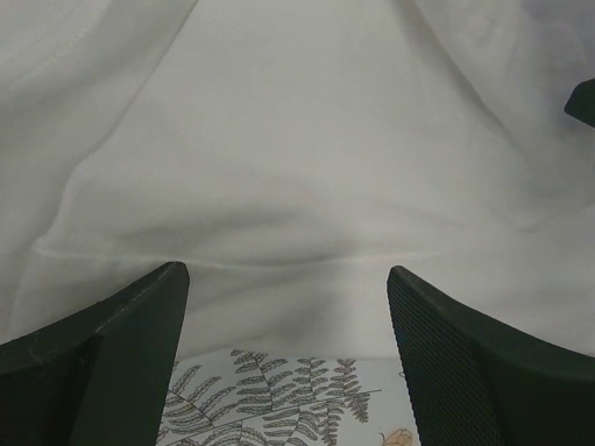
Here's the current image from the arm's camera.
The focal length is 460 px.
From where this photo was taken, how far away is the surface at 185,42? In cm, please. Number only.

14.8

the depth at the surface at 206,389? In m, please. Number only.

0.175

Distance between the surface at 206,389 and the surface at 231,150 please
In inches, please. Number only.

3.6

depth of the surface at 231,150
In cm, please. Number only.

16.1

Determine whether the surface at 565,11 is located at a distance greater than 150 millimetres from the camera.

Yes.

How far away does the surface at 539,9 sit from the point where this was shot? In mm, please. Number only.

201

